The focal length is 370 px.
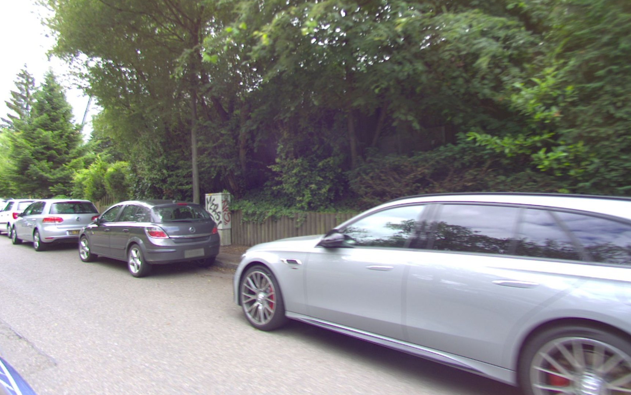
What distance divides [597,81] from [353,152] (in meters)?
5.05

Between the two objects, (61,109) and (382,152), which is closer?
(382,152)

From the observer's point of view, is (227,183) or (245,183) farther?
(227,183)

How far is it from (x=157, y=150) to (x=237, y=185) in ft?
10.5

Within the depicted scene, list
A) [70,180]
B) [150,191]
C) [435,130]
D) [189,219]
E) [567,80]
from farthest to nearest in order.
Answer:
[70,180], [150,191], [435,130], [189,219], [567,80]

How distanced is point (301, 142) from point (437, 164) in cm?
388

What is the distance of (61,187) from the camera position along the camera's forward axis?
2290cm

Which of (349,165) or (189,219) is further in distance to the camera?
(349,165)

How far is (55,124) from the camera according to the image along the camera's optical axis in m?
23.6

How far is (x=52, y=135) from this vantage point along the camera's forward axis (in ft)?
76.2

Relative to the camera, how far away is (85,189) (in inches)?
804

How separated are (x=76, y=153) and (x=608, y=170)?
27252 mm

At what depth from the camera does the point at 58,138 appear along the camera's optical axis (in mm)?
23717

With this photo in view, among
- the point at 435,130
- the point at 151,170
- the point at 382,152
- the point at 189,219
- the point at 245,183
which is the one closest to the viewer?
the point at 189,219

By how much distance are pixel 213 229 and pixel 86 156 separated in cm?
2226

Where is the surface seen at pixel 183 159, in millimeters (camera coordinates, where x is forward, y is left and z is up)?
(12556, 4593, 1274)

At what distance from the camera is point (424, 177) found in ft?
23.0

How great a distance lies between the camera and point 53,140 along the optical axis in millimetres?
23213

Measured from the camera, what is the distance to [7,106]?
141 feet

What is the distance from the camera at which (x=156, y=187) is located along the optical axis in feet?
43.4

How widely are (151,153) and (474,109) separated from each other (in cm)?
995

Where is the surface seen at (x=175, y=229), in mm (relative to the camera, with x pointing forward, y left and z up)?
(6818, 2640, -580)

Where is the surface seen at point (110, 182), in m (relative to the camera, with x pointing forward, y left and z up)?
(14.95, 8.52, 0.59)
